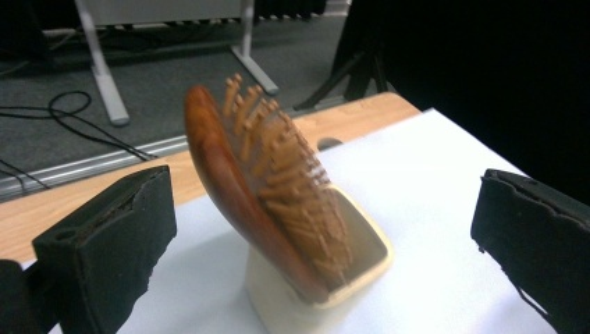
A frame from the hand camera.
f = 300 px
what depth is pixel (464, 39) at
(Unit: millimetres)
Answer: Somewhere near 1120 mm.
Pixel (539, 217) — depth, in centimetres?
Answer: The camera is 6.9 cm from pixel (539, 217).
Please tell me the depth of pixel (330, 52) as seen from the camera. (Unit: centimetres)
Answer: About 203.6 cm from the camera.
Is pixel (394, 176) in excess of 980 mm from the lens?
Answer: No.
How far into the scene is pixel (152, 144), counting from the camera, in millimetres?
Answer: 1205 mm, roughly.
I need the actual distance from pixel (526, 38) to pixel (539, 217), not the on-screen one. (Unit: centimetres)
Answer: Best guess: 119.4 cm.
